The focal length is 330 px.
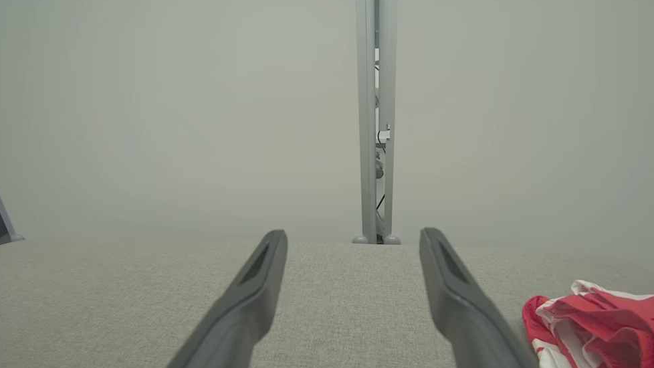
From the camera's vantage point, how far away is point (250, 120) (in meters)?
0.73

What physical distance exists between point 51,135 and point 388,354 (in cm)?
93.5

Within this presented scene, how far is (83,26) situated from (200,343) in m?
0.90

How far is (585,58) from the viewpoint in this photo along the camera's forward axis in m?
0.58

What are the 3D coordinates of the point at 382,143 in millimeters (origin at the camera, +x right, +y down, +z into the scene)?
(120, -86, 710)

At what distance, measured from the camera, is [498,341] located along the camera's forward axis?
6.4cm

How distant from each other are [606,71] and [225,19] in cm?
73.2

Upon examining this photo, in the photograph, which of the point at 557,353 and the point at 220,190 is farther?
the point at 220,190

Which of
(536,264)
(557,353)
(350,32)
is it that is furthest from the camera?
(350,32)

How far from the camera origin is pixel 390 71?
66.6 centimetres

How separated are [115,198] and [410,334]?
826mm

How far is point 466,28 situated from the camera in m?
0.62

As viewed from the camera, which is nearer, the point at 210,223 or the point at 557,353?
the point at 557,353

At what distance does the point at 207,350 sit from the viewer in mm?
64

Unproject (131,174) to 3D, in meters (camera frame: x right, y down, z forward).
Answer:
(-0.464, -0.020, 0.817)

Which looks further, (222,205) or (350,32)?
(222,205)

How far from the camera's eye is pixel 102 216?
0.86 meters

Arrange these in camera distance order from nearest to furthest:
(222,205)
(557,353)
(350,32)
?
(557,353) < (350,32) < (222,205)

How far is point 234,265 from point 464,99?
526 mm

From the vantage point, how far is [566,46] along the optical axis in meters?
0.58

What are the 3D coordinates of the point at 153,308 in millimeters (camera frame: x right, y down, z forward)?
(-179, 129, 342)

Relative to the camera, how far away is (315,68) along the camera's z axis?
0.69 meters

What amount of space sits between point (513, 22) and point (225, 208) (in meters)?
0.71
